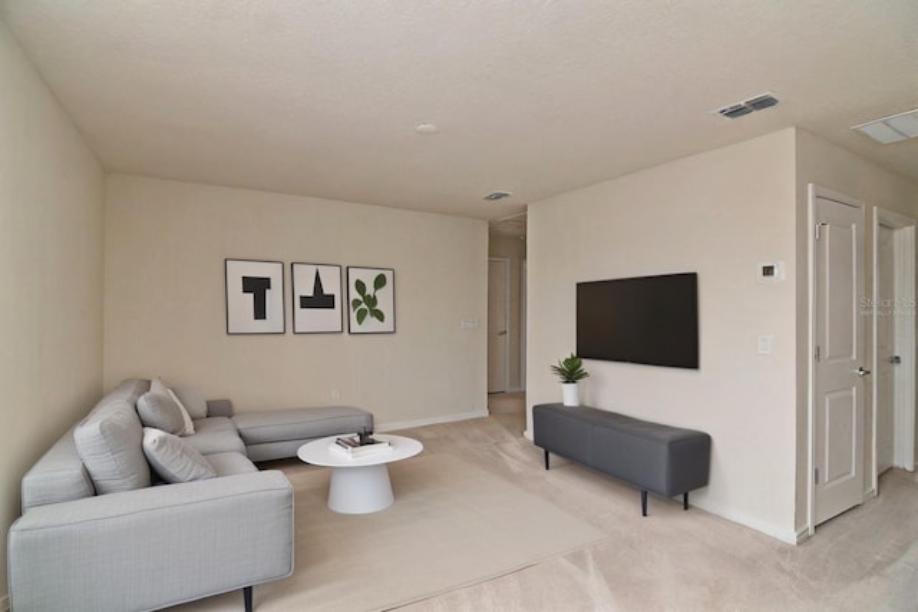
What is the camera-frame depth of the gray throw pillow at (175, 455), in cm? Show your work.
Opposite edges: (144, 427), (213, 478)
True size across the view ≈ 42.3 cm
Apparent size = √((213 − 144)² + (478 − 427)²) = 86 px
Focal length ≈ 490 px
Depth = focal length × true size ÷ apparent size = 490 × 42.3 ÷ 86 = 241.0 cm
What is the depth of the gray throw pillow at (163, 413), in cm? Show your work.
Opposite edges: (136, 405), (183, 418)
True size across the view ≈ 30.8 cm
Apparent size = √((183 − 136)² + (418 − 405)²) = 49 px
Depth = focal length × true size ÷ apparent size = 490 × 30.8 ÷ 49 = 308.0 cm
